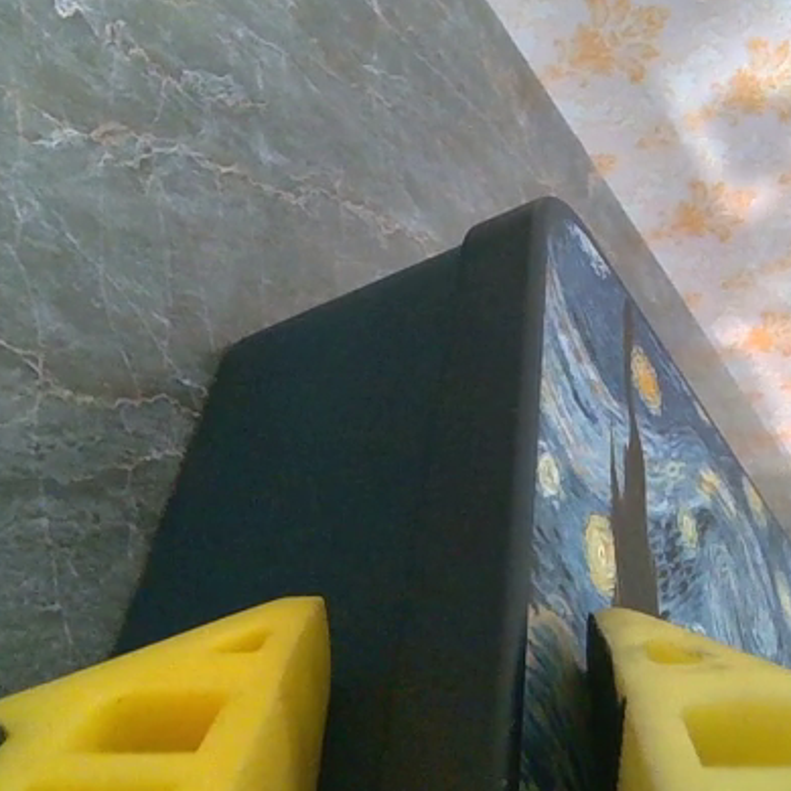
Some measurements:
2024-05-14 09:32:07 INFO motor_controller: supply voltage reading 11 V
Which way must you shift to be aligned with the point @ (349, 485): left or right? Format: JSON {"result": "left"}
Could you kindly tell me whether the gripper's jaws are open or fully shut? The gripper's jaws are open, with a gap between them.
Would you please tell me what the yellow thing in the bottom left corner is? It is one of the gripper's yellow fingers, with openings cut into it.
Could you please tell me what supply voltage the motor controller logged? The motor controller logged a supply voltage of 11 V.
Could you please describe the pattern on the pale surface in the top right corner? It has an orange floral pattern on a pale background.
